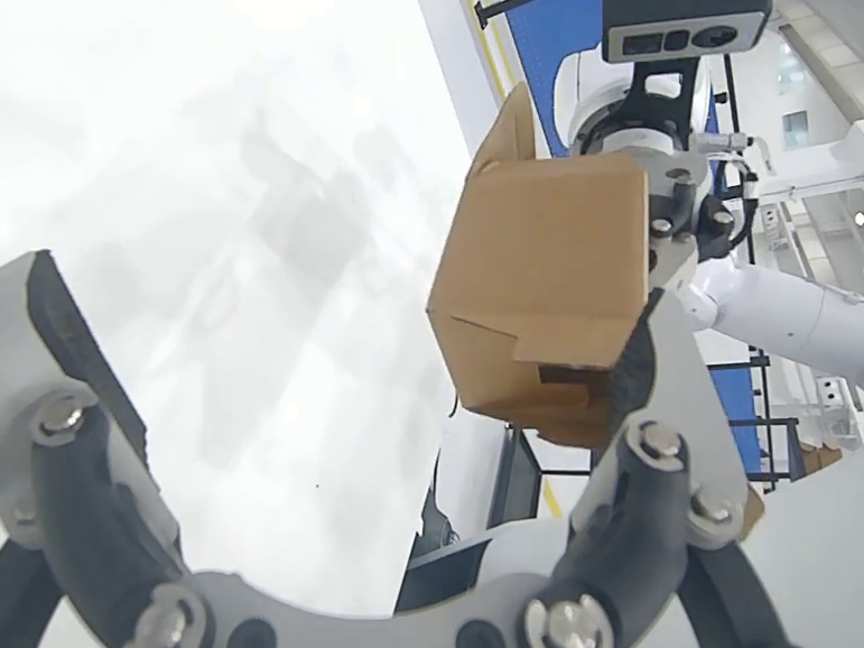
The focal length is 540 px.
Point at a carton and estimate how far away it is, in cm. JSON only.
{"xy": [542, 277], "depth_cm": 20.3}
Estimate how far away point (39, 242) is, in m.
0.248
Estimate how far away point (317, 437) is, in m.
0.414
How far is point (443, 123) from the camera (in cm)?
73.7
